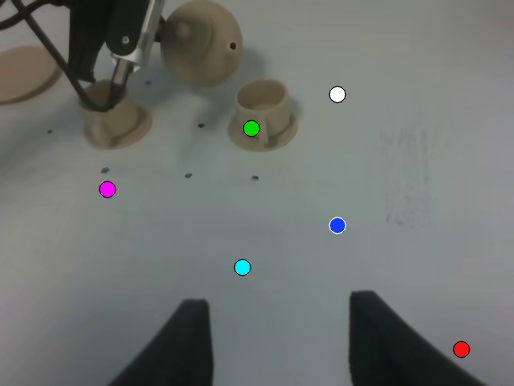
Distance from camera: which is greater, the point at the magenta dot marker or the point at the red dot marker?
the point at the magenta dot marker
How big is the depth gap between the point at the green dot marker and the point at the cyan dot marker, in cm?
7.6 cm
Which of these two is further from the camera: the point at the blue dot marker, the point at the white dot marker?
the point at the white dot marker
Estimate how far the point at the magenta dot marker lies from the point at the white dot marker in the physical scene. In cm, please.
27.3 cm
